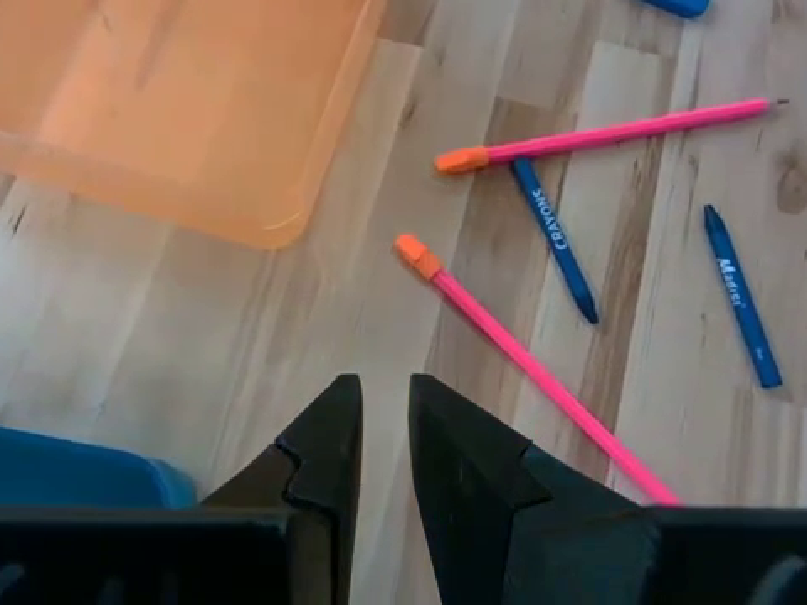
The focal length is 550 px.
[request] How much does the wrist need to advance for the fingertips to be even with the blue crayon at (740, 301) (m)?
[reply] 0.134 metres
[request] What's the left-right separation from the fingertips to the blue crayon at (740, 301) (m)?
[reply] right 0.169 metres
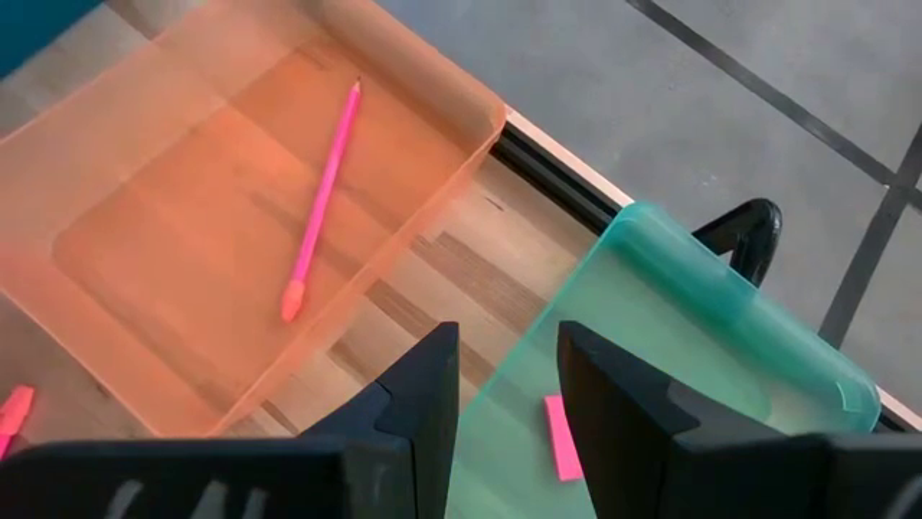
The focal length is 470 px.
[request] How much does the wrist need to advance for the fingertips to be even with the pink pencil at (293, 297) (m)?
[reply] 0.175 metres
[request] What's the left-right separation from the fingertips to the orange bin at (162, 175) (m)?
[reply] left 0.219 metres
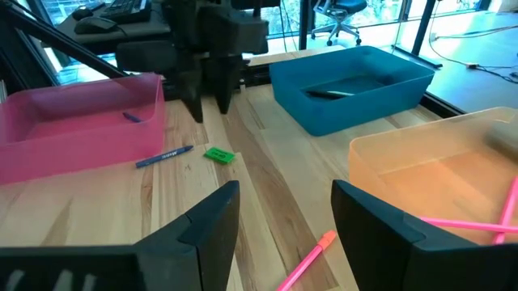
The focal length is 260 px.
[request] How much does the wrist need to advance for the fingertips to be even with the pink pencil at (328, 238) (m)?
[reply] 0.136 metres
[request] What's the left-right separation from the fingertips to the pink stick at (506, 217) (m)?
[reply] right 0.262 metres
